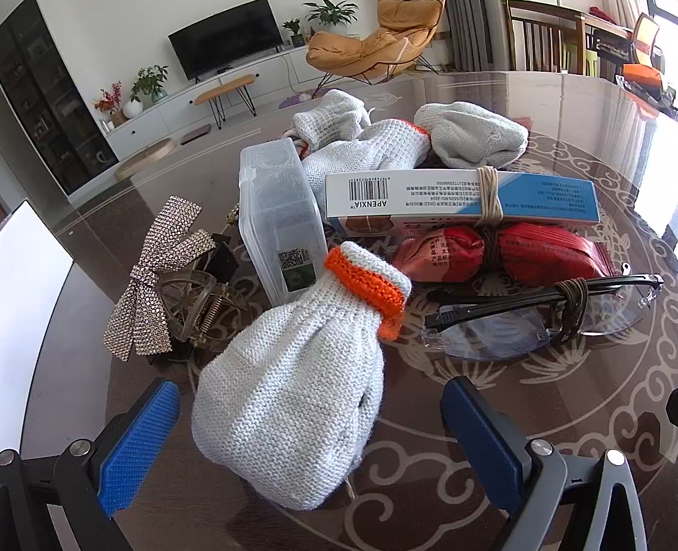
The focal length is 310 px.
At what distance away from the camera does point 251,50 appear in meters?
2.086

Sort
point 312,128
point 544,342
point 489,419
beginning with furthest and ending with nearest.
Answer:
point 312,128, point 544,342, point 489,419

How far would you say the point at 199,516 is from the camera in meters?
0.090

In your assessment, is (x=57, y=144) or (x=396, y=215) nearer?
(x=396, y=215)

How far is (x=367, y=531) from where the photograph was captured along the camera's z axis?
3.22 inches

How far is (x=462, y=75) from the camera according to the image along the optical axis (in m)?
0.393

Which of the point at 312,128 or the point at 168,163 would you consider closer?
the point at 312,128

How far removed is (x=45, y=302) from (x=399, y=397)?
0.298 metres

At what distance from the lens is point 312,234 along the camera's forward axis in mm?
121

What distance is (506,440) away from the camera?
0.217ft

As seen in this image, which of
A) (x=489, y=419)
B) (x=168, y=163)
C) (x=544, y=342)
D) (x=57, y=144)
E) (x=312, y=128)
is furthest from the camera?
(x=57, y=144)

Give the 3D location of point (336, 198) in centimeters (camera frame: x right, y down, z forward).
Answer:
(-0.1, -3.1, 12.6)

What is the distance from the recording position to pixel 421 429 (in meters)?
0.105

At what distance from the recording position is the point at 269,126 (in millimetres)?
358

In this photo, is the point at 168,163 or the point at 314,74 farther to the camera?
the point at 314,74

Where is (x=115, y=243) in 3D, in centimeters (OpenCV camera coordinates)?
(-22.3, -3.6, 25.6)

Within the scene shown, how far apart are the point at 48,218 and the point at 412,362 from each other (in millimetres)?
4056

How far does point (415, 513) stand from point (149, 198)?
371mm

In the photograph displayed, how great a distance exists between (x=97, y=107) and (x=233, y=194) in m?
3.083

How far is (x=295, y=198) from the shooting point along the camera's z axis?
0.396ft

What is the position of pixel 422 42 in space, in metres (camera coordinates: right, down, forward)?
(0.525, -1.365, 1.423)

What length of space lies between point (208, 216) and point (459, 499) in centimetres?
25.0

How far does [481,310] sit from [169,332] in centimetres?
13.0
